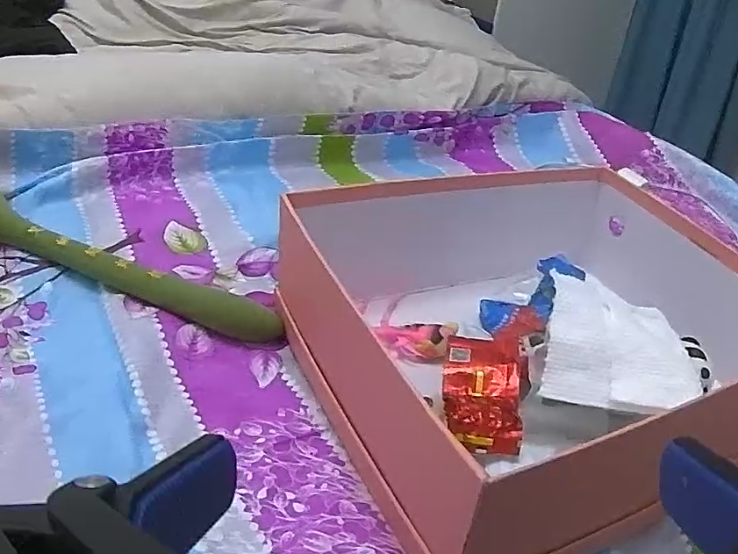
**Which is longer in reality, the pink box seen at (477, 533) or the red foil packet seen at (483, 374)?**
pink box

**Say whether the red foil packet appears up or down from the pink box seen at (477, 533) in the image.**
up

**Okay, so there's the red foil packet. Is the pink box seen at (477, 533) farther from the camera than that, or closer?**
closer

